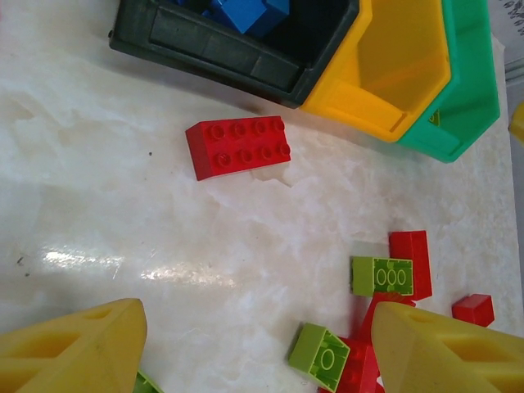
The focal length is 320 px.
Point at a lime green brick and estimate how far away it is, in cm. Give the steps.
Location: (319, 355)
Edge pixels: (295, 345), (343, 366)
Span in pixels = sqrt((343 - 295)^2 + (366 - 345)^2) = 52 px
Physical span ≈ 3.7 cm
Distance = focal length * physical span / span in pixels = 320 * 3.7 / 52 = 22.8 cm
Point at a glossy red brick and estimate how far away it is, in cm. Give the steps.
Location: (224, 146)
Edge pixels: (233, 120), (244, 169)
Span in pixels = sqrt((244 - 233)^2 + (169 - 120)^2) = 50 px
Physical span ≈ 3.0 cm
Distance = focal length * physical span / span in pixels = 320 * 3.0 / 50 = 19.2 cm
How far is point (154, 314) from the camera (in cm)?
17.1
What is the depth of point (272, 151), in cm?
20.6
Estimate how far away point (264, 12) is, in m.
0.199
